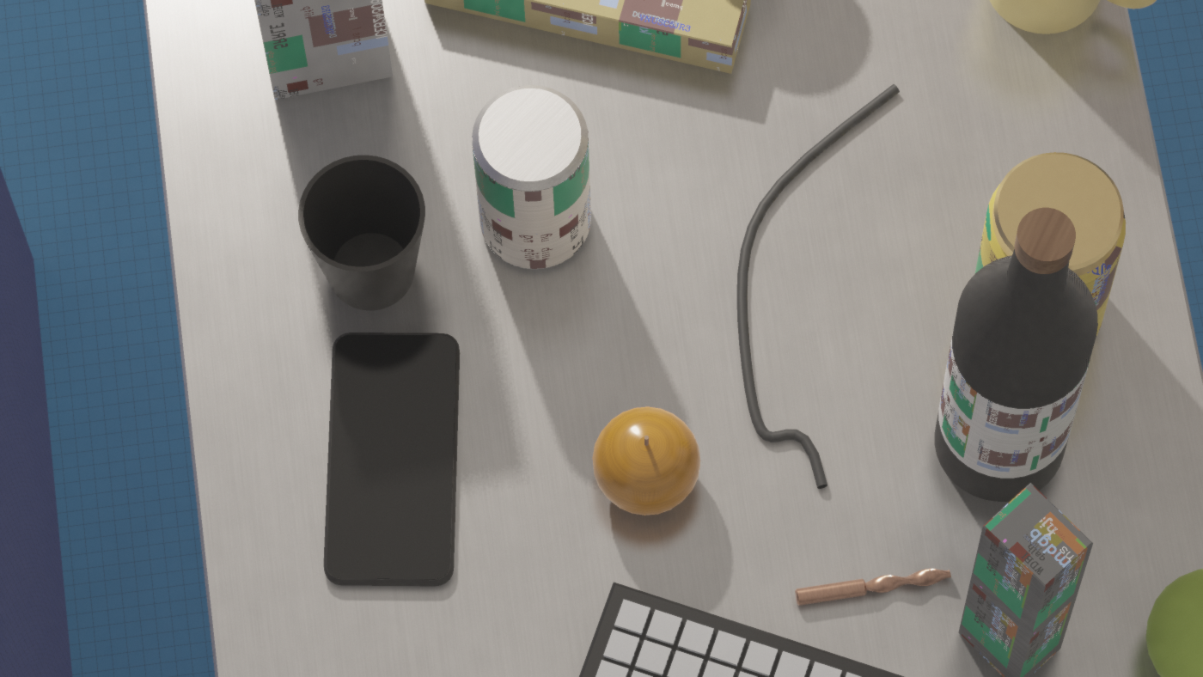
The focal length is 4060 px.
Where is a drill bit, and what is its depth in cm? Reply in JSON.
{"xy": [864, 587], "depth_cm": 231.4}
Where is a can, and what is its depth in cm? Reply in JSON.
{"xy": [532, 176], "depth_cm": 228.8}
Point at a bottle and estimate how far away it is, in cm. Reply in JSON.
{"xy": [1016, 364], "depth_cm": 216.0}
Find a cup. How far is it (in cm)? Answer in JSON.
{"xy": [364, 228], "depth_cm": 240.0}
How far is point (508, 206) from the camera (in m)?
2.32
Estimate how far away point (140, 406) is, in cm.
316.9
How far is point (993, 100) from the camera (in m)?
2.44
